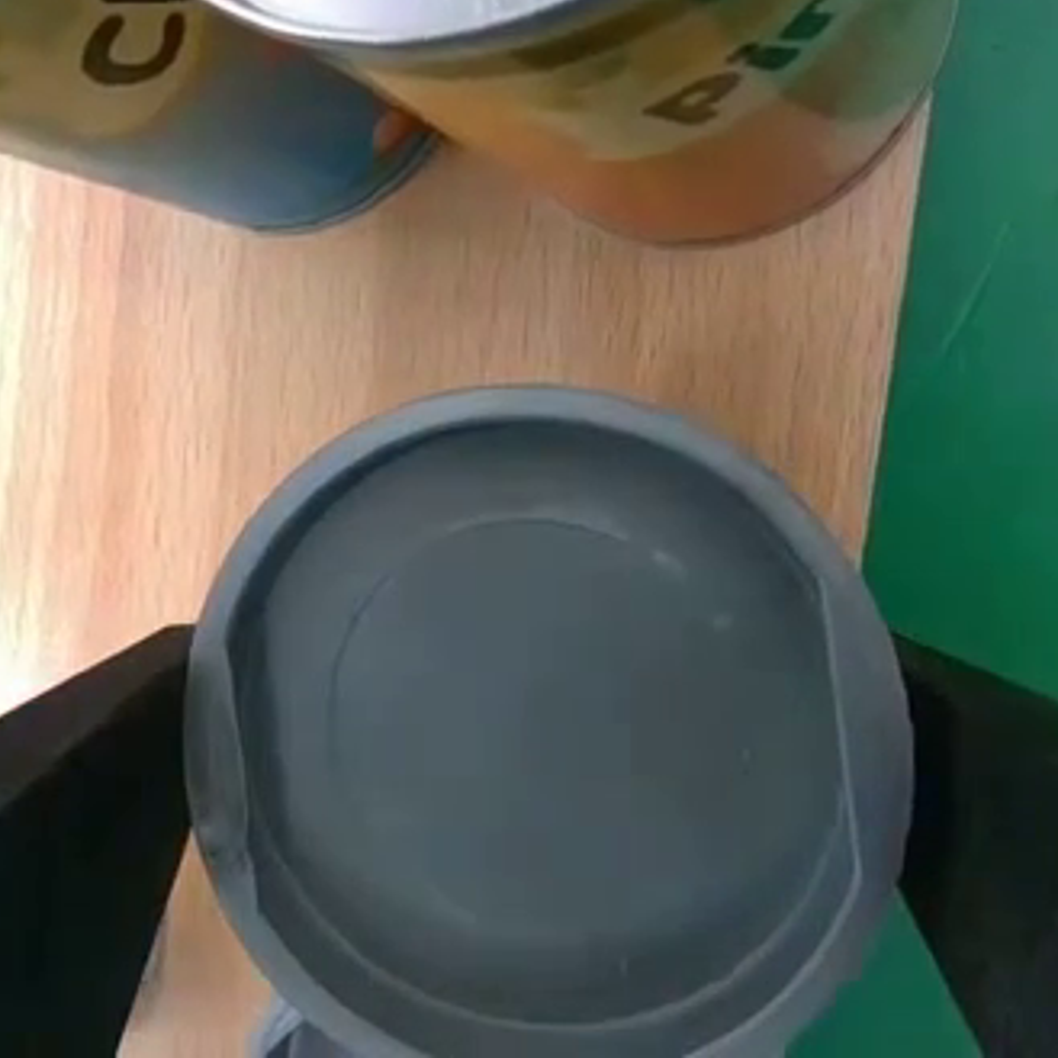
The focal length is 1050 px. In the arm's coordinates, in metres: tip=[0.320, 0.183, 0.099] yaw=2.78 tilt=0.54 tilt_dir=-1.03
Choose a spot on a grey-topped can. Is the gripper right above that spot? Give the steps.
Grey-topped can: at (548, 718)
Where the gripper would land: (530, 670)
Gap right in the picture: about 0.006 m
Gap up in the picture: about -0.002 m
Picture right, in the arm's axes = (cos(yaw), sin(yaw)) = (cos(2.78), sin(2.78)) = (-0.935, 0.354)
Picture up, in the arm's axes = (-sin(yaw), cos(yaw)) = (-0.354, -0.935)
Move = gap right * picture right + gap up * picture up = 0.006 * (-0.935, 0.354) + (-0.002) * (-0.354, -0.935) = (-0.005, 0.004) m
Target = tip + move = (0.320, 0.183) + (-0.005, 0.004) = (0.315, 0.187) m
Length of the move = sqrt((-0.005)^2 + 0.004^2) = 0.006 m
Lined up (within 0.02 m)? 0.006 < 0.02, so yes
